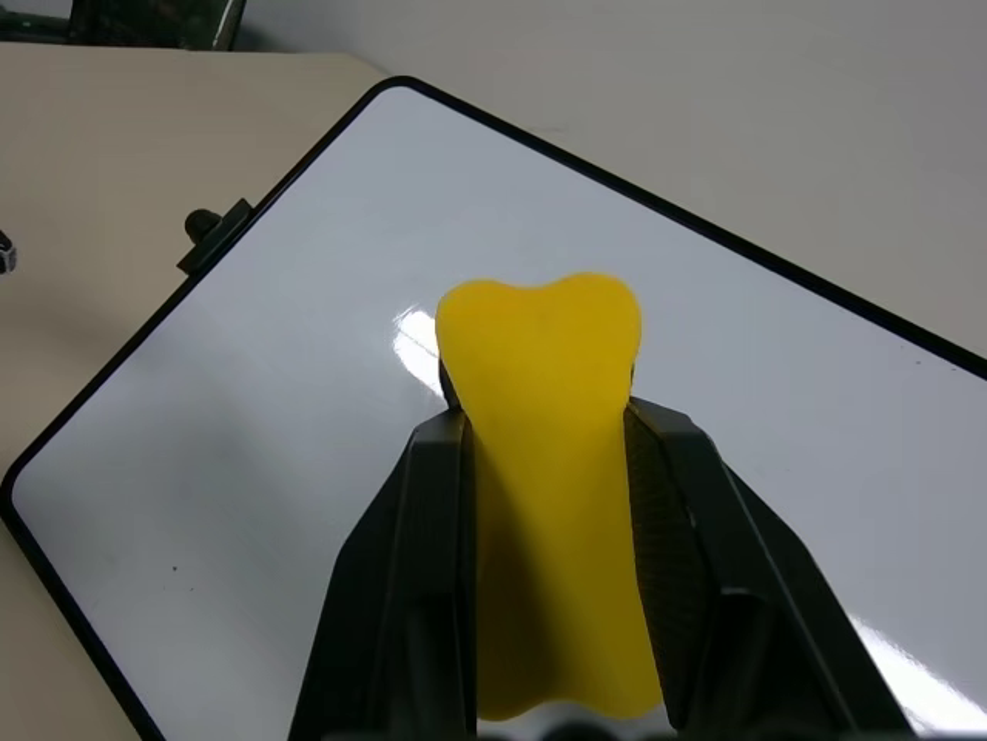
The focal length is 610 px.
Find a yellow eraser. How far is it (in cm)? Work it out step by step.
Pixel: (540, 358)
Edges: (536, 287), (558, 698)
Size in pixels = √((558 − 536)² + (698 − 287)²) = 412 px
Real size ≈ 6.4 cm
Distance = focal length × real size ÷ size in pixels = 610 × 6.4 ÷ 412 = 9.5 cm
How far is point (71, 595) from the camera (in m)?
0.176
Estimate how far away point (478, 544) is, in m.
0.092
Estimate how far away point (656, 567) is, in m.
0.079
